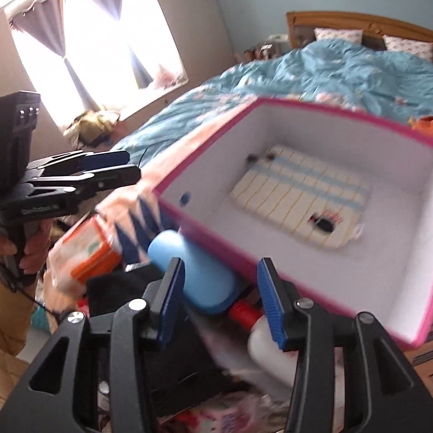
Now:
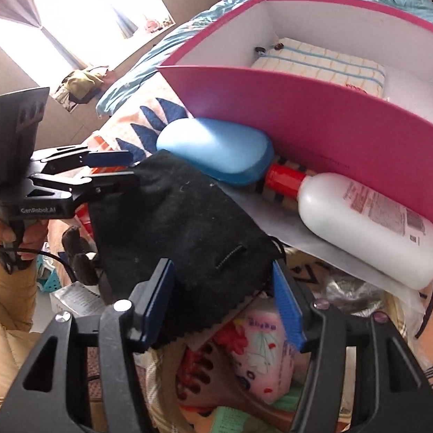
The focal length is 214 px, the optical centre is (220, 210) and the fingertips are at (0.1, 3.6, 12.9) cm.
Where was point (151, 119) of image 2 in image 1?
[146, 217]
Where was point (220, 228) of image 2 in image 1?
[183, 357]
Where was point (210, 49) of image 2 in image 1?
[202, 168]
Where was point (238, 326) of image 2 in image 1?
[193, 414]
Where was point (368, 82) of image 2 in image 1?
[346, 209]
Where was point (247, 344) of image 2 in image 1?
[198, 424]
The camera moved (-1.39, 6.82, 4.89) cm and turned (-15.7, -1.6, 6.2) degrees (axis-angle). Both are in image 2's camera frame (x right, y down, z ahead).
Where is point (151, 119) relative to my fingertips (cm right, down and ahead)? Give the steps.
In image 1: (146, 217)
Lens distortion: too large to triangulate
Depth by eye ≈ 29.9 cm
Right of the camera ≈ -10.7 cm
Down from the camera ≈ -14.1 cm
From the fingertips = (right, down, depth) - fingertips = (-10.7, -14.1, 29.9) - (0.1, 3.6, 12.9) = (-10.8, -17.7, 17.0) cm
Between the fingers? no
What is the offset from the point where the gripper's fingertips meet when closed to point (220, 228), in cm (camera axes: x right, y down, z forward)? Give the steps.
In image 1: (183, 357)
Lens distortion: too large to triangulate
Depth by eye ≈ 13.6 cm
Right of the camera = (x - centre x) · depth / focal length = (220 - 220) · 13.6 / 214 = 0.0 cm
Down from the camera = (y - centre y) · depth / focal length = (228 - 210) · 13.6 / 214 = 1.1 cm
From the fingertips = (right, down, depth) - fingertips = (0.0, 1.1, 13.6) - (0.1, 3.6, 12.9) = (-0.1, -2.5, 0.7) cm
Between the fingers? no
